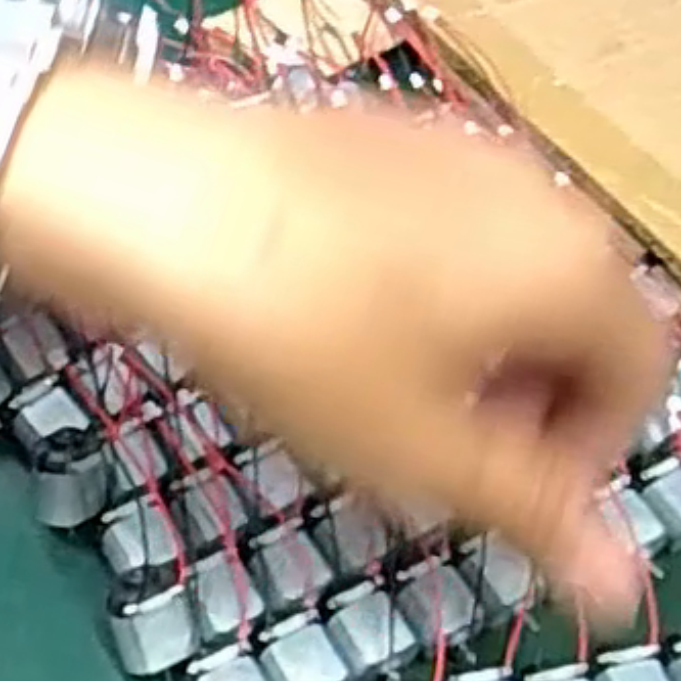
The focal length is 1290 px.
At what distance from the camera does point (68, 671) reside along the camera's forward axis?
329 mm

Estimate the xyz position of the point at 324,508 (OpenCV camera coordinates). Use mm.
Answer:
(-5, 44, 351)

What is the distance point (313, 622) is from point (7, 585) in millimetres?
81

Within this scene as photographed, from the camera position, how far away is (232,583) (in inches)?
13.32

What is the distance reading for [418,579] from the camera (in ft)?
1.13

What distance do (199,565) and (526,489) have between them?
99 mm

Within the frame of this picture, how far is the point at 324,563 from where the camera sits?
1.128 ft

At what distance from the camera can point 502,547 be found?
0.35 m

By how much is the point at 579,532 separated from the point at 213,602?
0.10 metres

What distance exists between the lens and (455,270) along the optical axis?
244 mm

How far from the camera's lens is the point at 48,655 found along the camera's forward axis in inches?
13.04

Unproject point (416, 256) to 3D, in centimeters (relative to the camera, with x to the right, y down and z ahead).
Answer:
(1.4, -1.6, 24.1)

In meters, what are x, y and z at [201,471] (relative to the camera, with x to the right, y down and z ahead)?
(-0.038, 0.035, 0.350)

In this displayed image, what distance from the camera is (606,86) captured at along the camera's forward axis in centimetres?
46.7

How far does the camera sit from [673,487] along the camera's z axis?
0.38m
